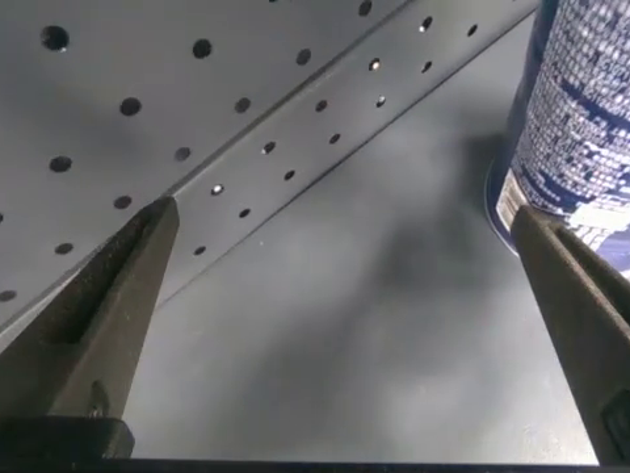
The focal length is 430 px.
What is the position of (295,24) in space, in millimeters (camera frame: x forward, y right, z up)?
(131, -6, 64)

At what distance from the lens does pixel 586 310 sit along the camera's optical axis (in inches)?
3.57

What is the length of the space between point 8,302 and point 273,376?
9.7 centimetres

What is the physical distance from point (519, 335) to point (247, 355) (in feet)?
0.348

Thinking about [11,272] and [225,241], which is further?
[225,241]

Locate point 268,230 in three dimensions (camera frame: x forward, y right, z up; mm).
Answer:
(198, -21, 3)

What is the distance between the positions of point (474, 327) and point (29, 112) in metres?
0.158

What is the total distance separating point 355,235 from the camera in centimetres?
18.8

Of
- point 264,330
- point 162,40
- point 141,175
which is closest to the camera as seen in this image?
point 162,40

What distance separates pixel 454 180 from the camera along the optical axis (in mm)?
187

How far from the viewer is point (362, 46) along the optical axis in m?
0.155

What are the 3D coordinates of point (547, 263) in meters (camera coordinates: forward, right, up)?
(0.106, 0.057, -0.007)

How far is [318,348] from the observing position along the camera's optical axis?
0.171m

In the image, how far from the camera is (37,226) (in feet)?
0.421

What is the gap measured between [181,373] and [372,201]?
0.360ft

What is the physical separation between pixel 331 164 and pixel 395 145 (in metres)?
0.031

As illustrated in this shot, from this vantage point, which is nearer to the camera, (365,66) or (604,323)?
(604,323)

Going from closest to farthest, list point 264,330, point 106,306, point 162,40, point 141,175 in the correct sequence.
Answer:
1. point 106,306
2. point 162,40
3. point 141,175
4. point 264,330

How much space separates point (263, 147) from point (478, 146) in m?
0.096

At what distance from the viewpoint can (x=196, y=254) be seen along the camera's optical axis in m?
0.186

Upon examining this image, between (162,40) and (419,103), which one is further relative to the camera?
(419,103)

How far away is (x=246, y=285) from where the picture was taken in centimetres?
19.0

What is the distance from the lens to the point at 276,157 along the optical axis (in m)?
0.171
